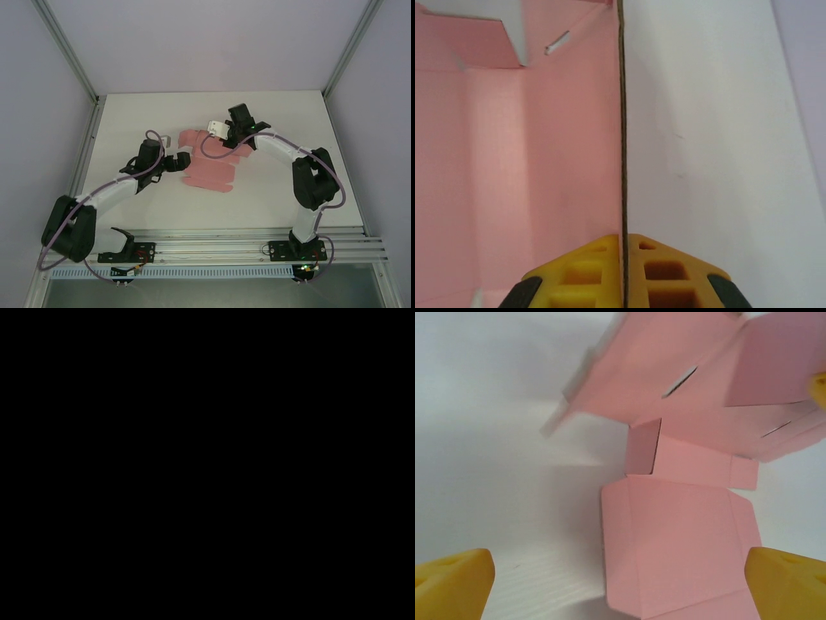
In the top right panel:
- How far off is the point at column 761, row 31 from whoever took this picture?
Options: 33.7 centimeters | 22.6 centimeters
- 33.7 centimeters
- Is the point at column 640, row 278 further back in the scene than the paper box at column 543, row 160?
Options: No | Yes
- No
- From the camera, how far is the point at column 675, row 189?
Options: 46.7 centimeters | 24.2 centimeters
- 24.2 centimeters
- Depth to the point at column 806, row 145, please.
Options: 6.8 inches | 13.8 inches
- 13.8 inches
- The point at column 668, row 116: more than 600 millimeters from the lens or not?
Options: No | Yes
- No
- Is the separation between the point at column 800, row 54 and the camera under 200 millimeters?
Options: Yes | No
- No
